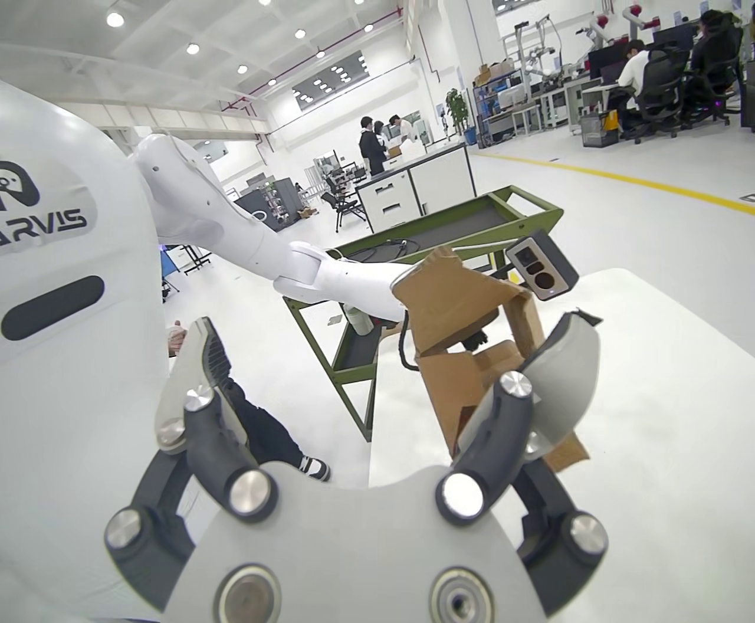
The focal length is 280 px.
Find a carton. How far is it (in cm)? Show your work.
Pixel: (449, 301)
Endpoints: (416, 363), (538, 317)
Size in pixels = √((538 - 416)² + (363 - 317)²) = 130 px
True size ≈ 8.1 cm
Depth = focal length × true size / size in pixels = 280 × 8.1 / 130 = 17.4 cm
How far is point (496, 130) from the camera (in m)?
5.031
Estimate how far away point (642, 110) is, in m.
2.790
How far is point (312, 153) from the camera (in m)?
5.741
